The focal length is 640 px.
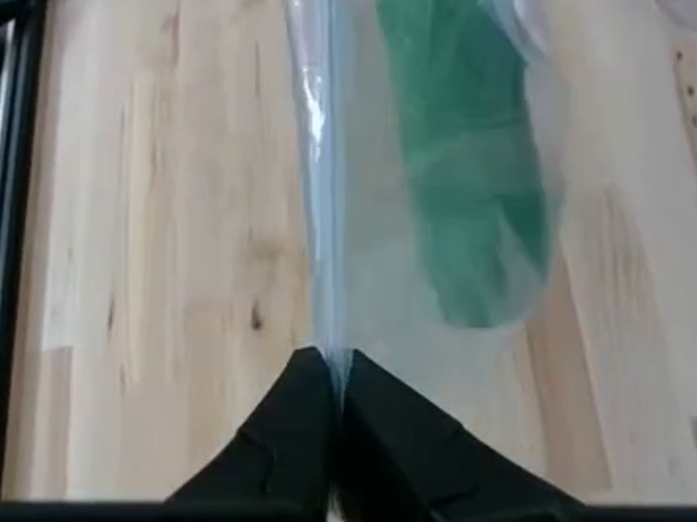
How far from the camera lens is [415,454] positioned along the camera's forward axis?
6.9 cm

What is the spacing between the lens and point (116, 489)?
41.6cm

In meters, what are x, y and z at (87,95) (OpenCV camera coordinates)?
(-0.228, -0.145, 0.534)

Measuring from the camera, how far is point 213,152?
48.6 centimetres

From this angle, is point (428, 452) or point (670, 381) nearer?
point (428, 452)

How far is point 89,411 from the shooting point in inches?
17.28

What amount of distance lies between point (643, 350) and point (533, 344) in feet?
0.19

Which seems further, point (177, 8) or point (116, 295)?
point (177, 8)

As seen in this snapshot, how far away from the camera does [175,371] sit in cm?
43.4

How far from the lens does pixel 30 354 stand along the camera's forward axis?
465 millimetres

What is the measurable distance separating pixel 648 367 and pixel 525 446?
0.08 m

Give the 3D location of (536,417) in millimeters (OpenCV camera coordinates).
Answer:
(107, 90, 377)

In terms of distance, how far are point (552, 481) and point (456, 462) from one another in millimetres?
330

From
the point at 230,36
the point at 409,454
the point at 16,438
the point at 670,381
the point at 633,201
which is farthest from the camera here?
the point at 230,36

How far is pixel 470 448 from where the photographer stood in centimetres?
7.1

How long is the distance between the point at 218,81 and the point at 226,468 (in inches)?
18.94

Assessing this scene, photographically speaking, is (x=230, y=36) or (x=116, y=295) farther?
(x=230, y=36)

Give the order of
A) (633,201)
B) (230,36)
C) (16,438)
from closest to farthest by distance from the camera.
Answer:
(633,201) < (16,438) < (230,36)

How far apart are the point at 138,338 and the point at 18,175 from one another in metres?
0.19

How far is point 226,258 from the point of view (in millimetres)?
454

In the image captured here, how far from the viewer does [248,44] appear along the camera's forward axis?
51.0 cm

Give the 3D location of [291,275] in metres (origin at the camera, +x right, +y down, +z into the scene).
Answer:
(-0.040, 0.010, 0.438)

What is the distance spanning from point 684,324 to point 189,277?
0.31 meters
